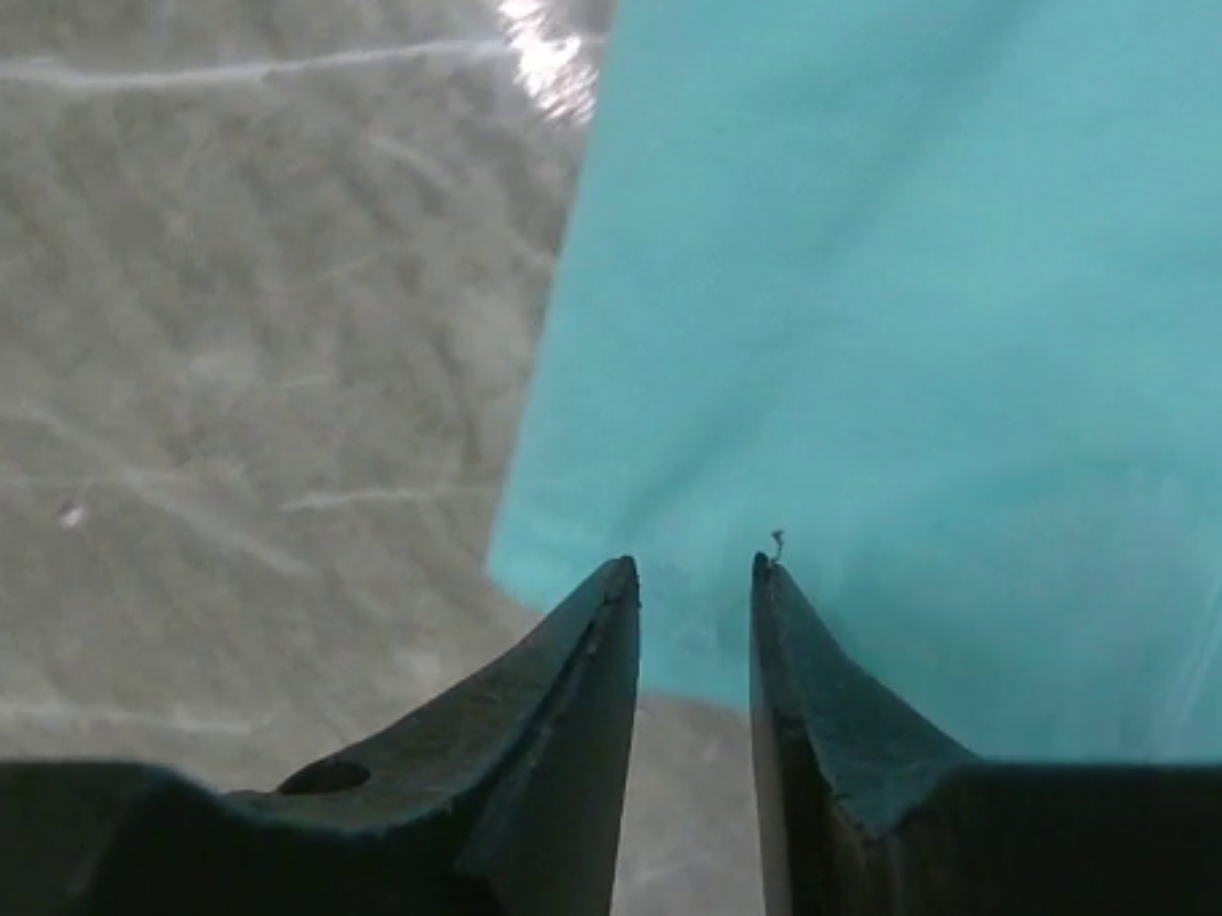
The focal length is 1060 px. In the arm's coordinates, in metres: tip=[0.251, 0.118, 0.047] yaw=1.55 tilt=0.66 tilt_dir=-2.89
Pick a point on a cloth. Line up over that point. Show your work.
Cloth: at (1072, 205)
Where the gripper would land: (733, 526)
Error right in the image: about 0.050 m
Error up in the image: about 0.053 m
Image right, in the arm's axes = (cos(yaw), sin(yaw)) = (cos(1.55), sin(1.55)) = (0.021, 1.000)
Image up, in the arm's axes = (-sin(yaw), cos(yaw)) = (-1.000, 0.021)
Move = error right * image right + error up * image up = 0.050 * (0.021, 1.000) + 0.053 * (-1.000, 0.021) = (-0.052, 0.051) m
Target = tip + move = (0.251, 0.118) + (-0.052, 0.051) = (0.199, 0.169) m
Length of the move = sqrt((-0.052)^2 + 0.051^2) = 0.073 m
Lined up to begin with (within 0.02 m)? 0.073 >= 0.02, so no
